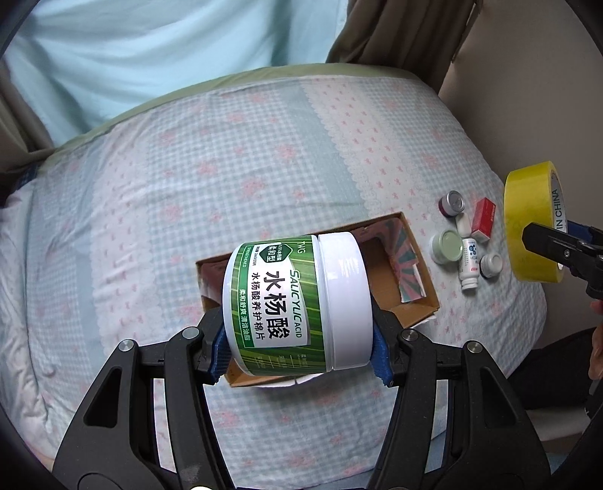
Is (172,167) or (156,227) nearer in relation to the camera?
(156,227)

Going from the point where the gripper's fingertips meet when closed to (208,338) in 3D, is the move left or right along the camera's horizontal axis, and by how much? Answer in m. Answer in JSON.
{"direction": "left", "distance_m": 0.033}

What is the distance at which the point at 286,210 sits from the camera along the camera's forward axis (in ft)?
1.388

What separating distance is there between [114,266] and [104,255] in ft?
0.142

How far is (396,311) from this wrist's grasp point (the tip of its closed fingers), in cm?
28.5

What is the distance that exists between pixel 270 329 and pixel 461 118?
1059mm

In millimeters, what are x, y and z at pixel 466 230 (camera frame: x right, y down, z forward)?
(376, 0, 433)

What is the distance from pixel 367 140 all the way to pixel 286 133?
0.624 feet

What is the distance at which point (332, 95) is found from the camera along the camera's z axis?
546 millimetres

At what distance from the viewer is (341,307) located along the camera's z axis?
7.5 cm

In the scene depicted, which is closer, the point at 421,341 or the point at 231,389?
the point at 421,341

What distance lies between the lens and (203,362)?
0.062 meters

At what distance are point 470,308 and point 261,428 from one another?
0.471 meters

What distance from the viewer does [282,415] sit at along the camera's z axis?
11.59 inches

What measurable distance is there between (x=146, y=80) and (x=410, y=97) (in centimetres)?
92.5

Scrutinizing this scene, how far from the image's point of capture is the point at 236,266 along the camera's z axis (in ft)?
0.279

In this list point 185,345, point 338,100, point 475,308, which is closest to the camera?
point 185,345

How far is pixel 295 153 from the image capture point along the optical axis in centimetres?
46.9

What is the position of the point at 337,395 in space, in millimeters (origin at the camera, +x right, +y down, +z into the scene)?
(62, 277, 314)

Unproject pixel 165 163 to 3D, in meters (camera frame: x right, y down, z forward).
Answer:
(-0.303, -0.150, 0.439)

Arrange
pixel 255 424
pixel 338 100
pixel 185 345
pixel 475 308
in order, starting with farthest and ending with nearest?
pixel 338 100 > pixel 475 308 > pixel 255 424 > pixel 185 345

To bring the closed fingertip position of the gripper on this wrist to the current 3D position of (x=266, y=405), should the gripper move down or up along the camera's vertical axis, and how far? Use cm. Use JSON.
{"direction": "down", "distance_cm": 25.2}

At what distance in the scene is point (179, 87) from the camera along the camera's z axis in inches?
26.44

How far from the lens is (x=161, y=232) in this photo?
0.387 m

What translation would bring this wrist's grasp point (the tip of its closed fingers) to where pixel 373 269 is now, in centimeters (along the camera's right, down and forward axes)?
(13.0, 3.5, 26.8)

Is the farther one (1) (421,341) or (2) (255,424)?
(2) (255,424)

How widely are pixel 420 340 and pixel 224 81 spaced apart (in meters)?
0.720
